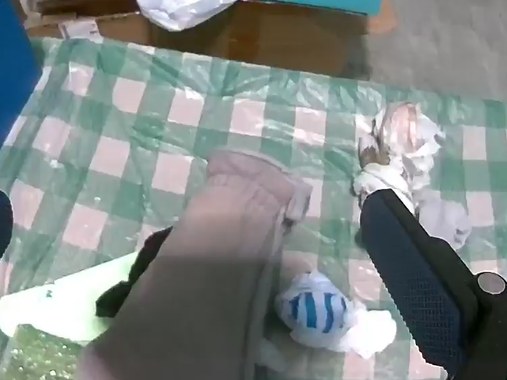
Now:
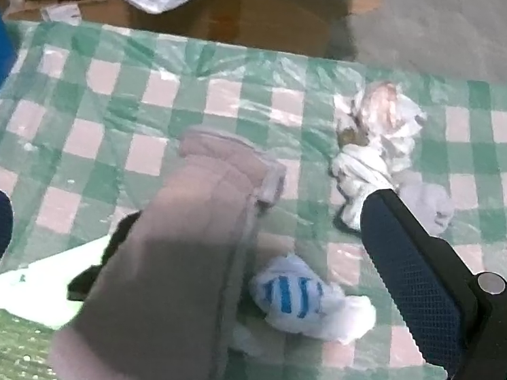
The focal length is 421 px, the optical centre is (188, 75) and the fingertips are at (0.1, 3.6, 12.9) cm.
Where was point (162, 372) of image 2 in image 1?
out of view
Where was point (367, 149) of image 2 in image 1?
[388, 168]
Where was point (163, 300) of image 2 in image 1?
[191, 317]
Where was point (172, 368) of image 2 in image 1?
out of view
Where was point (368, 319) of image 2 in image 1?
[388, 333]
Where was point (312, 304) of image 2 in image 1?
[336, 320]
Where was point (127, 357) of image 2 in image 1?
[153, 372]
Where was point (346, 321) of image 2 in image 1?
[368, 335]
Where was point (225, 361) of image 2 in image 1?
[251, 376]
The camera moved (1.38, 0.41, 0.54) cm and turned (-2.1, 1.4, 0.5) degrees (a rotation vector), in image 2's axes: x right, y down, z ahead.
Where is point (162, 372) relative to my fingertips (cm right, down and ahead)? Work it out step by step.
Same point in image 1: out of view, so can't triangulate
Estimated depth ≈ 21.6 cm
Right of the camera ≈ -1.6 cm
Down from the camera ≈ 18.7 cm
From the fingertips = (right, down, depth) − fingertips = (-1.6, 18.7, 21.6) − (0.1, 3.6, 12.9) = (-1.7, 15.1, 8.7) cm
Between the fingers? no
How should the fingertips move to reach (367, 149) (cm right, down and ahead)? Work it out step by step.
Same point in image 1: (388, 168)
Lens distortion: too large to triangulate
Estimated depth ≈ 31.2 cm
Right of the camera ≈ 14.4 cm
Down from the camera ≈ 6.0 cm
From the fingertips = (right, down, depth) − fingertips = (14.4, 6.0, 31.2) − (0.1, 3.6, 12.9) = (14.3, 2.4, 18.3) cm
Between the fingers? no
